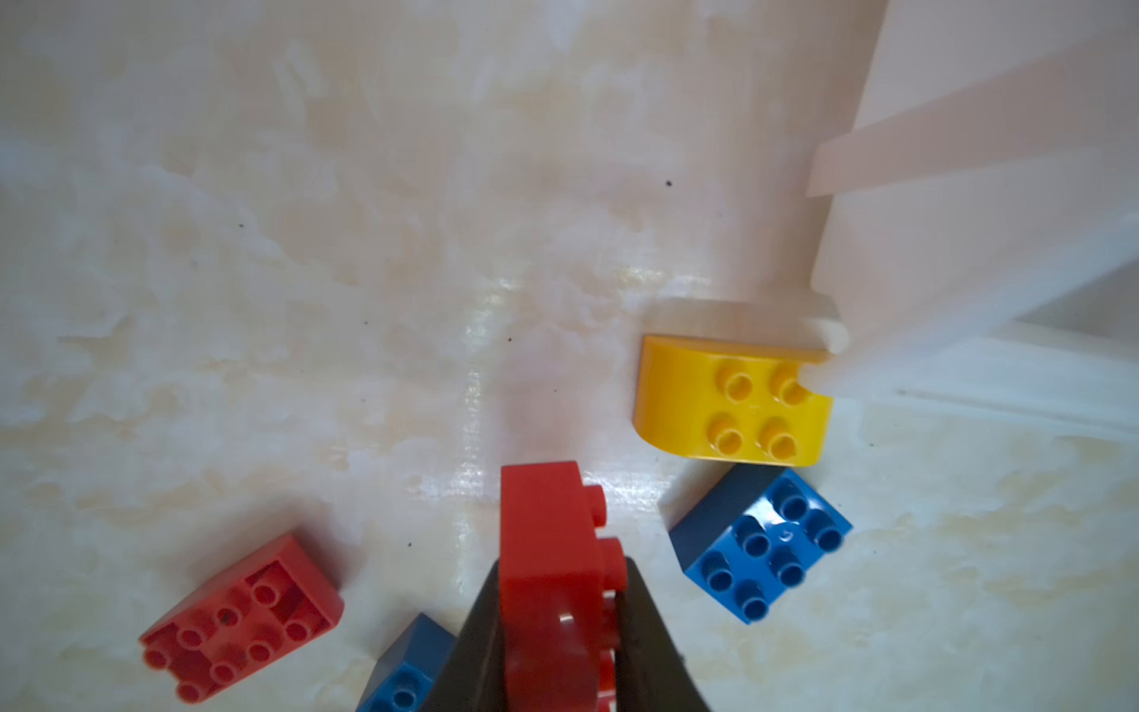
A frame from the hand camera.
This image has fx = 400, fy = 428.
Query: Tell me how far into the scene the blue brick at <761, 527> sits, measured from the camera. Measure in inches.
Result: 5.0 in
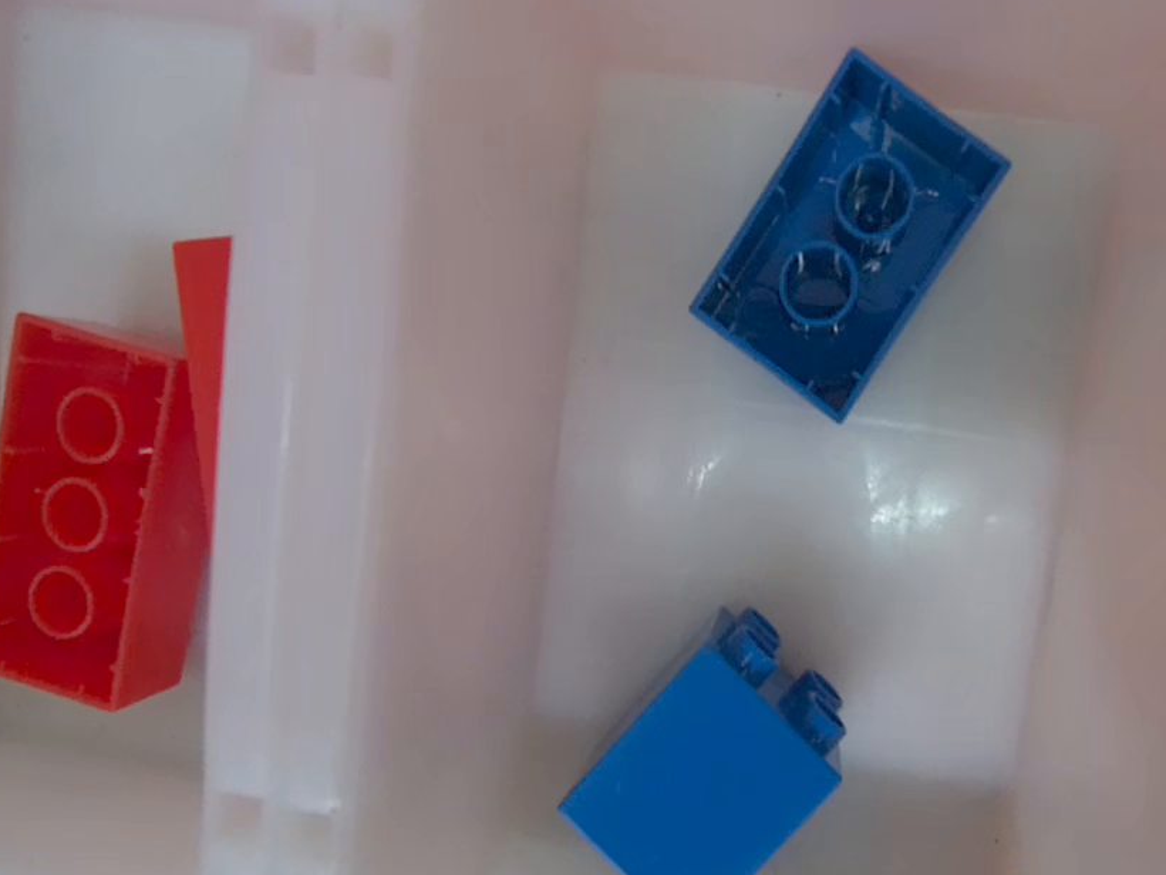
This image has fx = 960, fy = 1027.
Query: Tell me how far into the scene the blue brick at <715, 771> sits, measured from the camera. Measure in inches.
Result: 6.3 in
